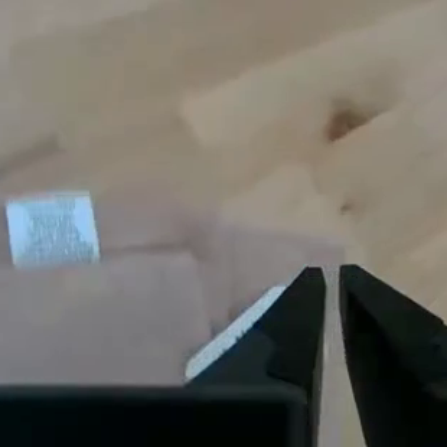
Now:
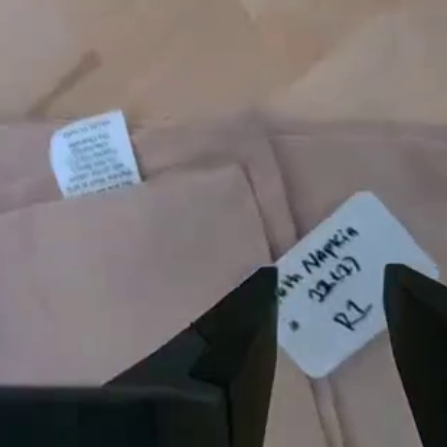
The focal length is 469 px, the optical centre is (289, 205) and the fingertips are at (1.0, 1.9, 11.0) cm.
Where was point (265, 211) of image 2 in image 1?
[206, 293]
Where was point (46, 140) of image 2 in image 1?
[0, 206]
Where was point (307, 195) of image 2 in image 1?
[238, 285]
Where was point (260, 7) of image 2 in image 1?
[210, 143]
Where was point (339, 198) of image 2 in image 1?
[261, 290]
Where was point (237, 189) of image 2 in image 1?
[187, 273]
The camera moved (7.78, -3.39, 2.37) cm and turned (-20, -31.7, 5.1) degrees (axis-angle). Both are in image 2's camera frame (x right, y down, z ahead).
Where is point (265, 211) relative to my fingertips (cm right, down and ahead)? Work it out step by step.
Match in image 1: (206, 293)
Lens distortion: small
Without the rotation = (206, 293) rotated by (20, 31.7, -5.1) degrees = (479, 119)
Parallax in x = 479 - 265 = 214 px
Pixels from centre = 479 - 289 = 190 px
Depth = (focal length × move right - pixels from centre × move ahead) / parallax = (469 × 7.78 - 190 × 2.37) / 214 = (3648.82 - 450.3) / 214 = 3198.52 / 214 = 14.9 cm
Right of the camera = (x - centre x) × depth / focal length = (265 - 289) × 14.9 / 469 = -0.8 cm
Down from the camera = (y - centre y) × depth / focal length = (211 - 205) × 14.9 / 469 = 0.2 cm
Offset = (right, down, depth) - fingertips = (-0.8, 0.2, 14.9) - (1.0, 1.9, 11.0) = (-1.8, -1.7, 3.9) cm
Between the fingers? no
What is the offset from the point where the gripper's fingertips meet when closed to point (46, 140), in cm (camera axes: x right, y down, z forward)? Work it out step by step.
Match in image 1: (0, 206)
Lens distortion: small
Without the rotation = (0, 206) rotated by (20, 31.7, -5.1) degrees = (279, 57)
Parallax in x = 279 - 46 = 233 px
Pixels from centre = 279 - 289 = -10 px
Depth = (focal length × move right - pixels from centre × move ahead) / parallax = (469 × 7.78 - (-10) × 2.37) / 233 = (3648.82 - (-23.7)) / 233 = 3672.52 / 233 = 15.8 cm
Right of the camera = (x - centre x) × depth / focal length = (46 - 289) × 15.8 / 469 = -8.2 cm
Down from the camera = (y - centre y) × depth / focal length = (140 - 205) × 15.8 / 469 = -2.2 cm
Offset = (right, down, depth) - fingertips = (-8.2, -2.2, 15.8) - (1.0, 1.9, 11.0) = (-9.2, -4.1, 4.8) cm
Between the fingers? no
